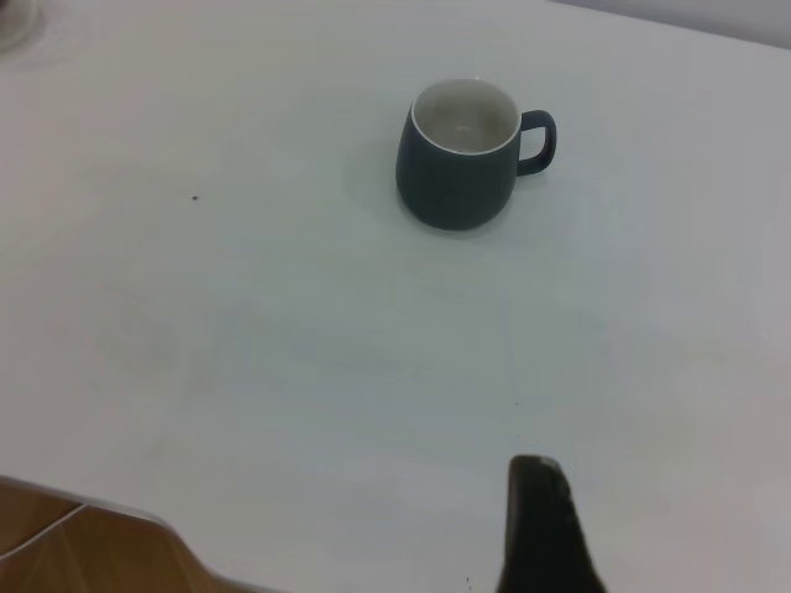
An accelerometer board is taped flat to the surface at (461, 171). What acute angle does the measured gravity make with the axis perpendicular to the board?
87 degrees

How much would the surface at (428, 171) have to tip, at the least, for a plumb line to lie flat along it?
4 degrees

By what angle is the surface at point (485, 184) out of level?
86 degrees

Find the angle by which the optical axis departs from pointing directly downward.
31 degrees

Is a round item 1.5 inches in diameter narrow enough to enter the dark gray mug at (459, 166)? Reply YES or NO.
YES

